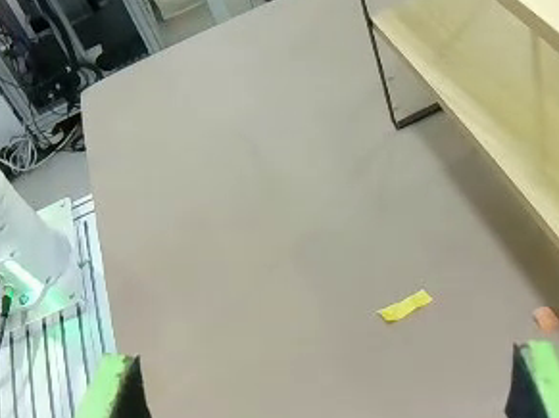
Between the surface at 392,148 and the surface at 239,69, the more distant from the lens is the surface at 239,69.
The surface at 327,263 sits 72.8 cm from the camera.
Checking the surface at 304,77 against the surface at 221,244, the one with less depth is the surface at 221,244.
